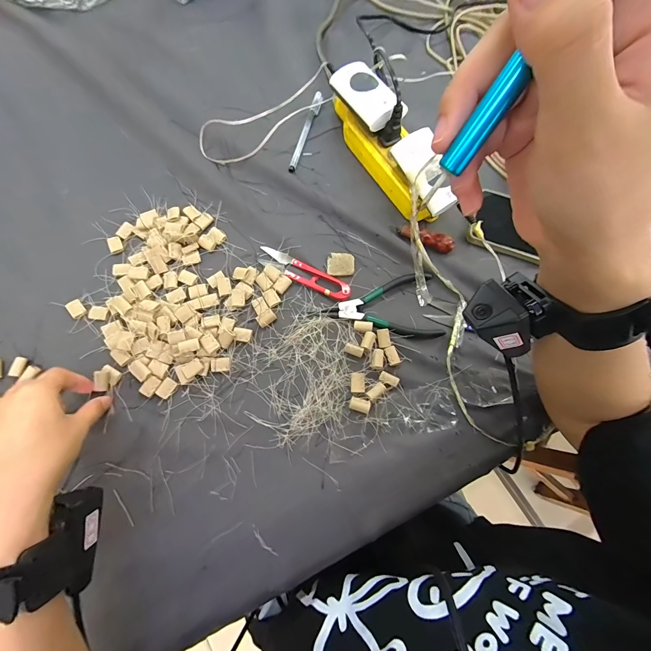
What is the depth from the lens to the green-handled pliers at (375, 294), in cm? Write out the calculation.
Opposite edges: (320, 314), (414, 274)
Physical size parallel to the image plane: about 11.4 cm
Size in pixels = sqrt((414 - 320)^2 + (314 - 274)^2) = 102 px
Focal length: about 310 px
Depth = focal length * physical size / size in pixels = 310 * 11.4 / 102 = 34.6 cm
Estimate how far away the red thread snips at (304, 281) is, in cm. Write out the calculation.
Opposite edges: (261, 250), (350, 293)
Physical size parallel to the image plane: about 11.5 cm
Size in pixels = sqrt((350 - 261)^2 + (293 - 250)^2) = 99 px
Depth = focal length * physical size / size in pixels = 310 * 11.5 / 99 = 36.0 cm
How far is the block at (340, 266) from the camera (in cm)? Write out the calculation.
Opposite edges: (325, 265), (354, 265)
Physical size parallel to the image plane: about 3.5 cm
Size in pixels = 354 - 325 = 29 px
Depth = focal length * physical size / size in pixels = 310 * 3.5 / 29 = 37.4 cm
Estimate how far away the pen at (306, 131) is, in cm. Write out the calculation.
Opposite edges: (321, 92), (290, 172)
Physical size parallel to the image plane: about 11.5 cm
Size in pixels = sqrt((321 - 290)^2 + (172 - 92)^2) = 86 px
Depth = focal length * physical size / size in pixels = 310 * 11.5 / 86 = 41.5 cm
